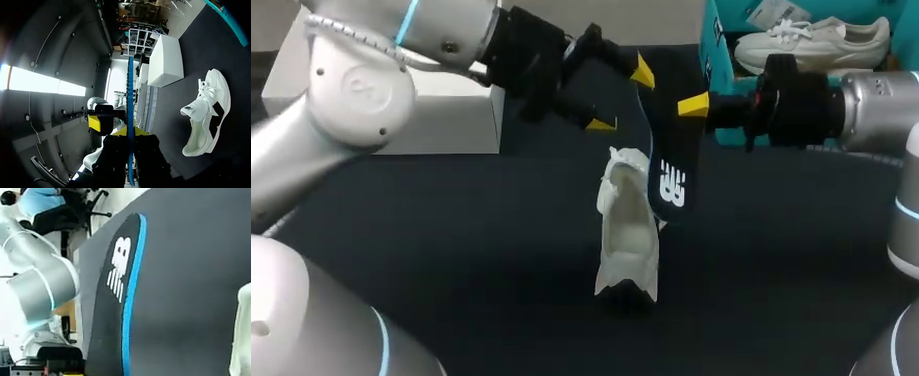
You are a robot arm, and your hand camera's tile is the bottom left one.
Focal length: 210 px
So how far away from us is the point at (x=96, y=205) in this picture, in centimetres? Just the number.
267
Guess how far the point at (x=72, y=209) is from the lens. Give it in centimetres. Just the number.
222
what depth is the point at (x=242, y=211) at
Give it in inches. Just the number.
14
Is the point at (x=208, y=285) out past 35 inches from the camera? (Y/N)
N.
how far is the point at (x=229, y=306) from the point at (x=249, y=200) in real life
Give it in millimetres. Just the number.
215
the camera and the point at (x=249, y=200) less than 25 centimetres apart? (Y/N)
N.
